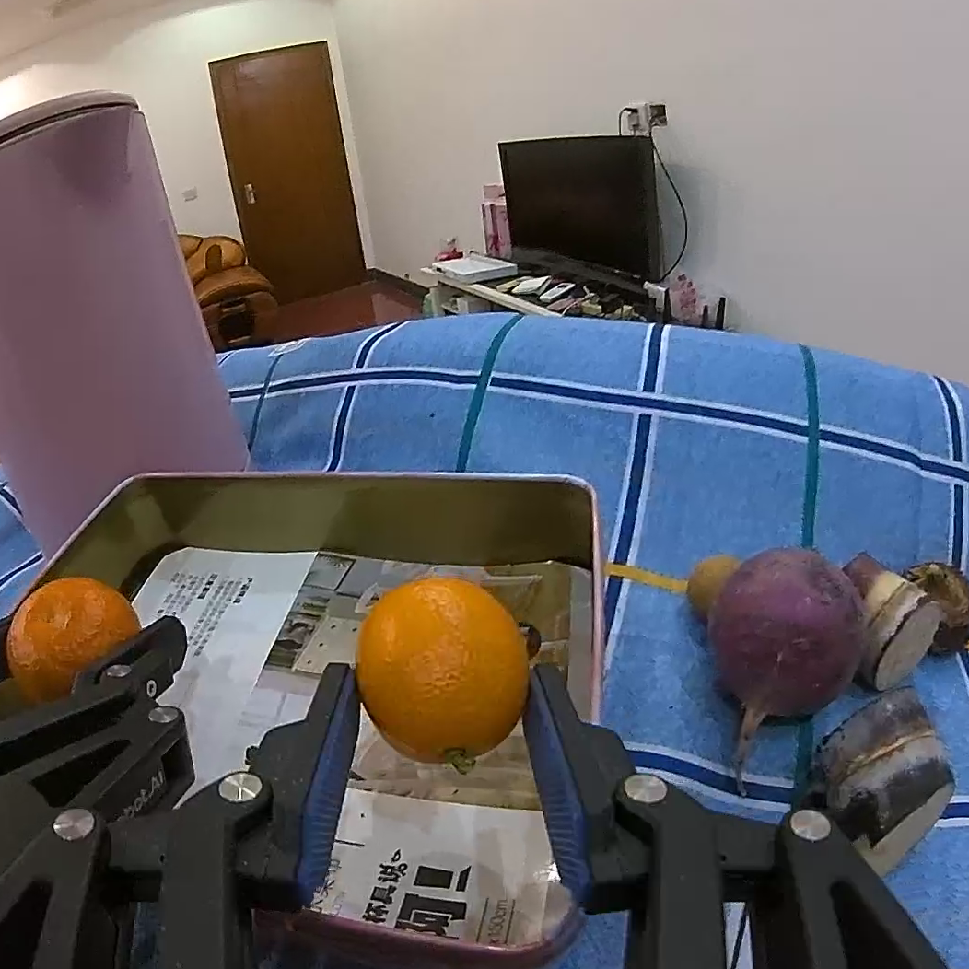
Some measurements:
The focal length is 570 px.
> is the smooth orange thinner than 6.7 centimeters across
yes
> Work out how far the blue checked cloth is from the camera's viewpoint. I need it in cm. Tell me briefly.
Estimated at 21.5 centimeters.
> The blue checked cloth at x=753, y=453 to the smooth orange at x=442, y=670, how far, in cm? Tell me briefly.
Somewhere around 18.5 centimeters.
